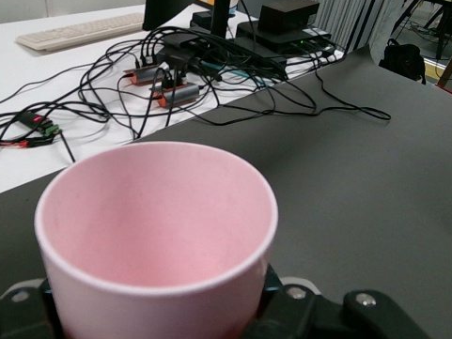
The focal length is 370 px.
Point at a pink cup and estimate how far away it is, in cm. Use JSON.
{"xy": [155, 232], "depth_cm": 15.0}
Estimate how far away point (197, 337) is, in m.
0.09
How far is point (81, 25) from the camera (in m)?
1.07
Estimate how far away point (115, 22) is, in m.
1.12
